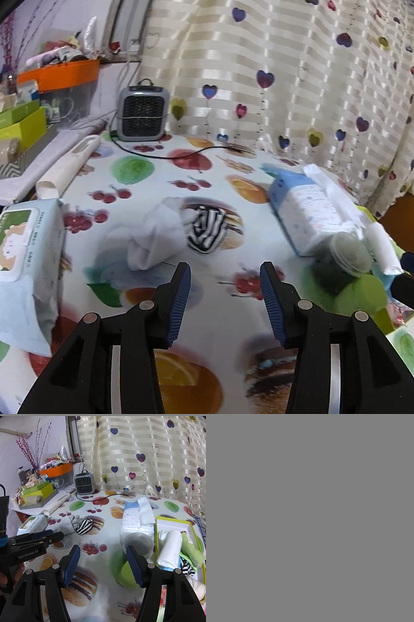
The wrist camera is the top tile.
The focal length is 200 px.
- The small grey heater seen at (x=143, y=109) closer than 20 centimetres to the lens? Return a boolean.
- false
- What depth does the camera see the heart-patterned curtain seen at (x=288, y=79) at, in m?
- ~0.494 metres
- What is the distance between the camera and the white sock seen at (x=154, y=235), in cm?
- ~18.0 centimetres
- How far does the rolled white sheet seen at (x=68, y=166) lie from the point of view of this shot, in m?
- ~0.262 metres
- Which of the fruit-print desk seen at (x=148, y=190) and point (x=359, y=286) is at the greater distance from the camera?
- the fruit-print desk seen at (x=148, y=190)
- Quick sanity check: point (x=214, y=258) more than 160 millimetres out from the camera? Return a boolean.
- true
